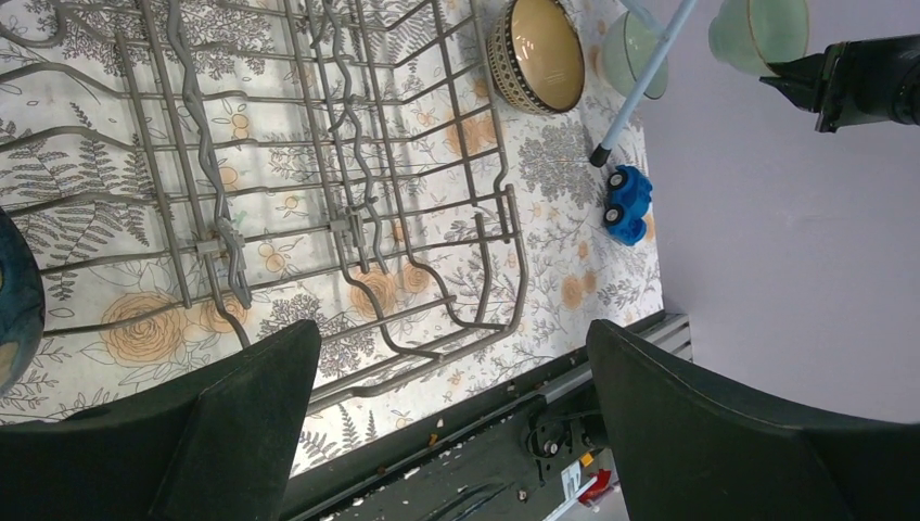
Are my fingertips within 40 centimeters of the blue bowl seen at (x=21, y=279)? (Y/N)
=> Y
